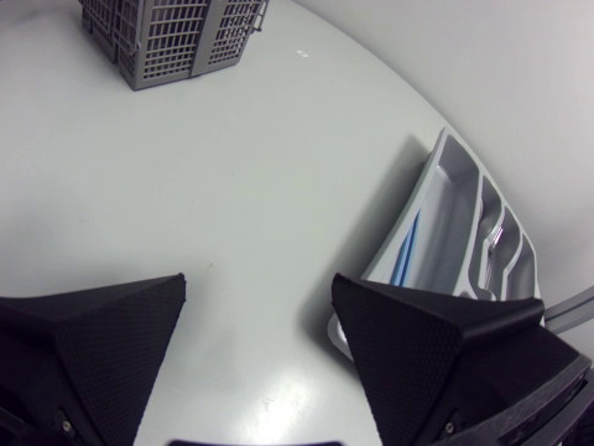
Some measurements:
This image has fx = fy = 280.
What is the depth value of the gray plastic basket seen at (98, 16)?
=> 216 mm from the camera.
